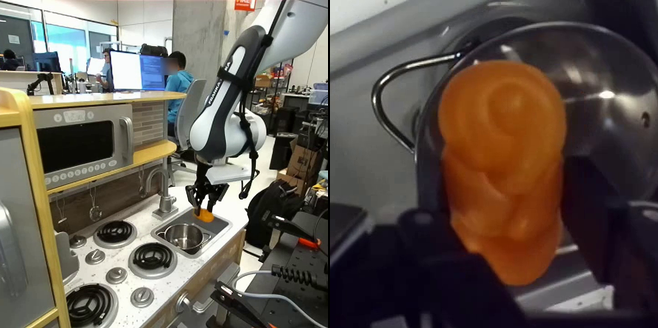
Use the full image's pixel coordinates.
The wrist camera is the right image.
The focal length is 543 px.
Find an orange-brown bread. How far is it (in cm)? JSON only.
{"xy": [503, 159], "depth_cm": 14.4}
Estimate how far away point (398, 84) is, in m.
0.29
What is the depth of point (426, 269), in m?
0.10
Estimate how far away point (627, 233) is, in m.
0.12
